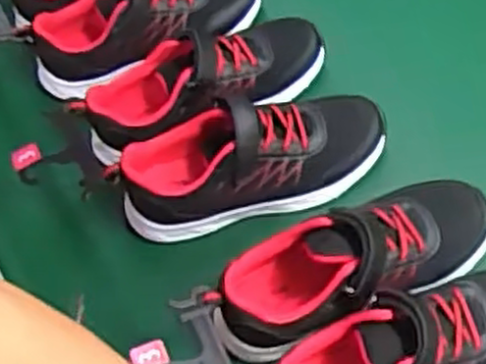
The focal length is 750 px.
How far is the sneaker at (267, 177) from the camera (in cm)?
65.8
